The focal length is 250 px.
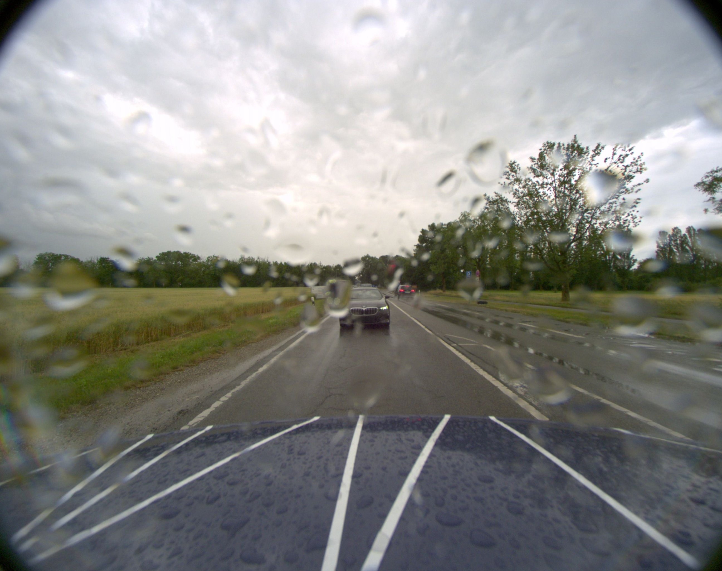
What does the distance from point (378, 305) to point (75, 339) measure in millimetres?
8371

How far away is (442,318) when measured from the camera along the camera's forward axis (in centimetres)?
1286

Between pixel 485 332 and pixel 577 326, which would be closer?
pixel 485 332

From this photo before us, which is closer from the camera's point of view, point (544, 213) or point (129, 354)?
point (129, 354)

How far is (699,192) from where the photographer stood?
1080 centimetres

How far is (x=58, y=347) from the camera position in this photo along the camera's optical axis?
589cm

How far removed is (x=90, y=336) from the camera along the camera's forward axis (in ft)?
21.8

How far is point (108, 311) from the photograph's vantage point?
37.1ft

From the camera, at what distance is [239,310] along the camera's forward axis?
571 inches

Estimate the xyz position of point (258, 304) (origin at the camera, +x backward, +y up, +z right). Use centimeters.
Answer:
(-1695, -110, -698)

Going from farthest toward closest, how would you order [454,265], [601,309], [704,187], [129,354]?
[454,265] > [601,309] > [704,187] > [129,354]

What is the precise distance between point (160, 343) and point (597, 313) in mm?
22577

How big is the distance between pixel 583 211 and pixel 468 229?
14853 millimetres

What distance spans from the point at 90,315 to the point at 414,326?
39.3ft

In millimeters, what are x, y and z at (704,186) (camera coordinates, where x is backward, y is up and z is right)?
(-10783, 4327, 14526)

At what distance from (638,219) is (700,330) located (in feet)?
54.3

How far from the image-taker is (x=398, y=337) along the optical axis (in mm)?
8025

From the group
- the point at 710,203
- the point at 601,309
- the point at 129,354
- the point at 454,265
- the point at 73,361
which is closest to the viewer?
the point at 73,361

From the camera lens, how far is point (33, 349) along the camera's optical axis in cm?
565

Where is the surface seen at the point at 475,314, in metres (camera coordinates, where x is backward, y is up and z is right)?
(-14.61, -1.51, 6.52)

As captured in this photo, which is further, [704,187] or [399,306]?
[399,306]

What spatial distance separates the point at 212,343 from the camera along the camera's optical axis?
294 inches

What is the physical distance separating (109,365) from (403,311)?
12575 millimetres
